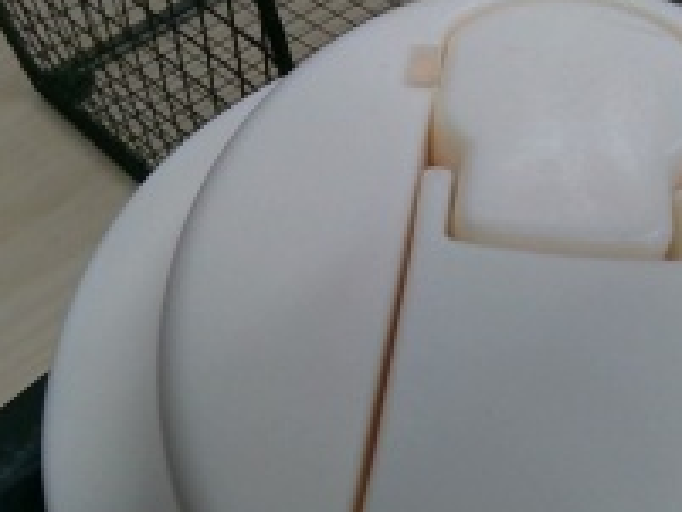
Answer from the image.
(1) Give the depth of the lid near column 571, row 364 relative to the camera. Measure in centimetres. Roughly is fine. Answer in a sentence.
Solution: The lid near column 571, row 364 is at a depth of 6 centimeters.
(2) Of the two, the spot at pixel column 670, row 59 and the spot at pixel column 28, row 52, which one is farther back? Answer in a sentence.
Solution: Between the spot at pixel column 28, row 52 and the spot at pixel column 670, row 59, the one that lies farther from the camera is the spot at pixel column 28, row 52.
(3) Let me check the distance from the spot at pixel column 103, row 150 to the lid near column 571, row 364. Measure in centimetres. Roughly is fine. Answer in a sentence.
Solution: The straight-line distance between the spot at pixel column 103, row 150 and the lid near column 571, row 364 is 31 centimeters.
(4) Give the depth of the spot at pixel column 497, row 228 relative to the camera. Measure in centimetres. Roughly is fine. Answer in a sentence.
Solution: Seen from the camera, the spot at pixel column 497, row 228 lies at a depth of 7 centimeters.
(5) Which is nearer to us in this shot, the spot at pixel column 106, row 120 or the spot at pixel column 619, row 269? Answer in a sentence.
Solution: From the camera's viewpoint, the closer of the spot at pixel column 106, row 120 and the spot at pixel column 619, row 269 is the spot at pixel column 619, row 269.
